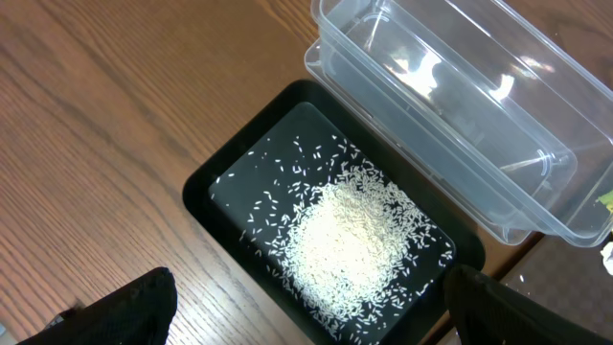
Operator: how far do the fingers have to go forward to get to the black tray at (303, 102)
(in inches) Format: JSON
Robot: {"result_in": 11}
